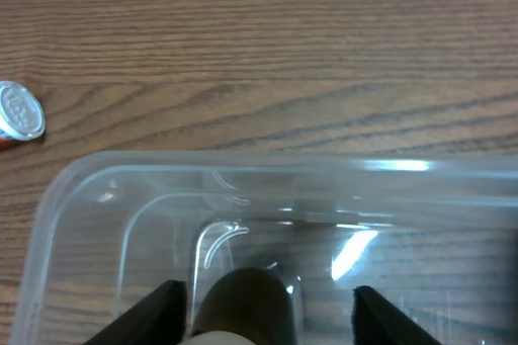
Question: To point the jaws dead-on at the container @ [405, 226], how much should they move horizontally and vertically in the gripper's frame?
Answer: right by 0.071 m, down by 0.022 m

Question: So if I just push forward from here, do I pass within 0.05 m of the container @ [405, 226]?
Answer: no

